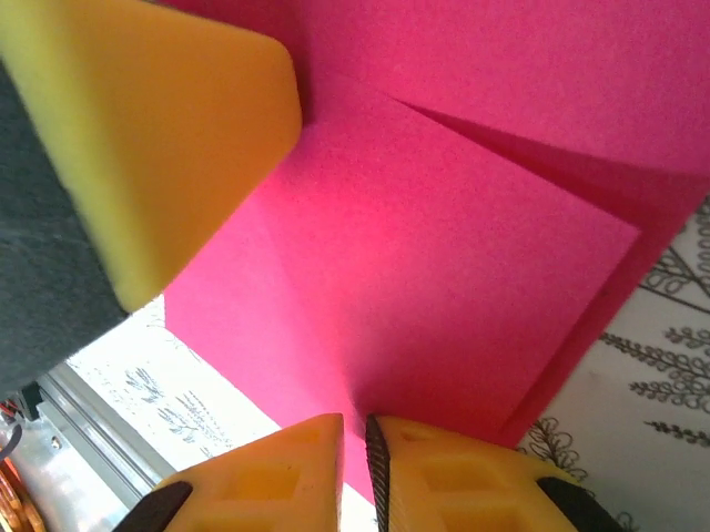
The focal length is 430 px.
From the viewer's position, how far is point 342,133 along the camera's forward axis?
68mm

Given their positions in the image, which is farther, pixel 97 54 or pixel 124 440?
pixel 124 440

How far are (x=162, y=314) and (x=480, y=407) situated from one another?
10.4 cm

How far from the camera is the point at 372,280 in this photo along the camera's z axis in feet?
0.246

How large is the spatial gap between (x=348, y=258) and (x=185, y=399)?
105 mm

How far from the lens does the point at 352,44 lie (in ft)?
0.203

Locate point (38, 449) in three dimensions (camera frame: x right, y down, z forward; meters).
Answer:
(-0.293, 0.168, 0.392)

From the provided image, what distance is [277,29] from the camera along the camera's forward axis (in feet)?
0.227

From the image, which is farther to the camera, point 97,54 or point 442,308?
point 442,308

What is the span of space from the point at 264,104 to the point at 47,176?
0.099ft

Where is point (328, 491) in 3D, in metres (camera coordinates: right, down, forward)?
(-0.004, 0.032, 0.060)

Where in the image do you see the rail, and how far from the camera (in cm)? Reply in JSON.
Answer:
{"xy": [89, 426], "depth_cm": 25.5}

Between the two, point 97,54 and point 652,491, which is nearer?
point 97,54

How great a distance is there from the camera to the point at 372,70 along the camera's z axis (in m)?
0.061

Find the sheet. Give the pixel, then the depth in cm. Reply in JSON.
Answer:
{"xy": [445, 277], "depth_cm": 6.6}

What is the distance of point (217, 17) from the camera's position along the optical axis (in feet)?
0.248

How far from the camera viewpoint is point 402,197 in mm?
65

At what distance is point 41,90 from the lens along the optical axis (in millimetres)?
37
